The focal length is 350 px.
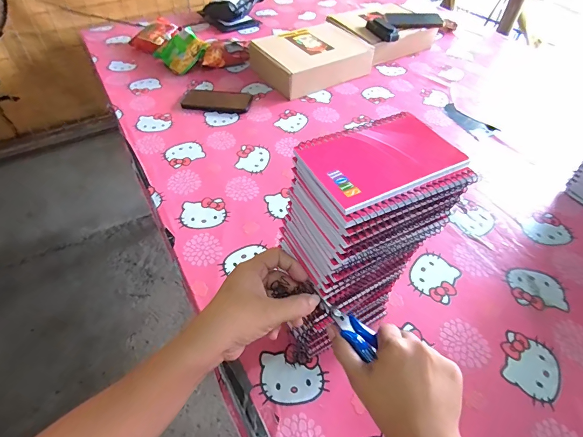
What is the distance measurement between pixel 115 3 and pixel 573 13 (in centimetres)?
182.8

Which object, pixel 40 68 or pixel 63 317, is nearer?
pixel 40 68

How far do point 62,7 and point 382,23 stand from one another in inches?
38.38

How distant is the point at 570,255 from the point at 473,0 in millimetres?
1797

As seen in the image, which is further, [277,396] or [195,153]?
[195,153]

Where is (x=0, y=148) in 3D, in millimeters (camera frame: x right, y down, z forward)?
(-1034, -248, 1258)

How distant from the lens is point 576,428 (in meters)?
0.422

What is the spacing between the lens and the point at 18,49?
110.9 centimetres

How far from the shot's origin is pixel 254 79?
0.975 m

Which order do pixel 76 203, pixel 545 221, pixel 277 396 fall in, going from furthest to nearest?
1. pixel 76 203
2. pixel 545 221
3. pixel 277 396

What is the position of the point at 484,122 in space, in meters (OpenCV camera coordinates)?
(0.453, -0.225, 0.834)

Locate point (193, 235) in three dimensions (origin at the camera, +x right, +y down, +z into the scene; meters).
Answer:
(-0.167, 0.029, 0.604)

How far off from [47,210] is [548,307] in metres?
1.714

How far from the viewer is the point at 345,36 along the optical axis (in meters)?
0.974

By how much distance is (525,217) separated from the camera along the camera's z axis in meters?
0.647

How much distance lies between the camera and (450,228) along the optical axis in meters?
0.615

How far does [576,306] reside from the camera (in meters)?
0.525

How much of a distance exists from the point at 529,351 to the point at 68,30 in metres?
1.455

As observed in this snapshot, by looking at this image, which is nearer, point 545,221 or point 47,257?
point 545,221

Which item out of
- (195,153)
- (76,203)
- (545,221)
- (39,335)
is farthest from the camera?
(76,203)

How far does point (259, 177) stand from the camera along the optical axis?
70.2cm

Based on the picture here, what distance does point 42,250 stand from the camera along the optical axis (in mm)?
1605

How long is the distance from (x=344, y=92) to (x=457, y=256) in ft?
1.741
